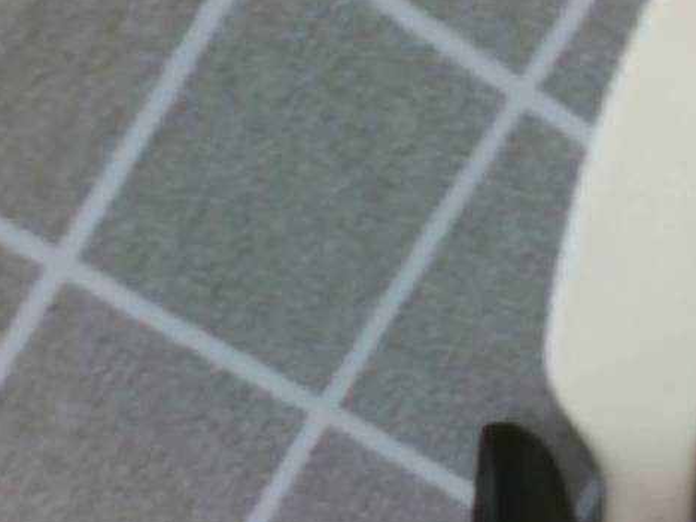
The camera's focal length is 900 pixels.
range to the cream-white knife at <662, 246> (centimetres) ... 12.2
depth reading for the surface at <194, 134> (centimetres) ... 11.0
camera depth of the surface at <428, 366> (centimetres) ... 12.0
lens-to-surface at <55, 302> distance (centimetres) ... 11.0
